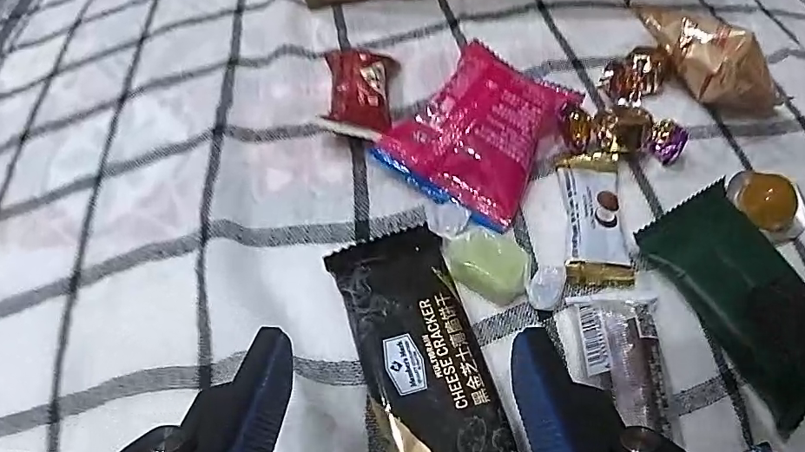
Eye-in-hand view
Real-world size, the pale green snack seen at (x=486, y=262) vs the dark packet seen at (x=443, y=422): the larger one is the dark packet.
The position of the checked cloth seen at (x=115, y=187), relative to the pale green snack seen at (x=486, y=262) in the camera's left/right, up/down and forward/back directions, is 6 in left, 1 in up and 1 in forward.
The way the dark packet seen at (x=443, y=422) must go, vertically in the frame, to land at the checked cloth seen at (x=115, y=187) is up.
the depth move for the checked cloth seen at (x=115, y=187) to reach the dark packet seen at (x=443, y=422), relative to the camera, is closer
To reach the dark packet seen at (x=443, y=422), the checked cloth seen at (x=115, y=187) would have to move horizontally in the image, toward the right.
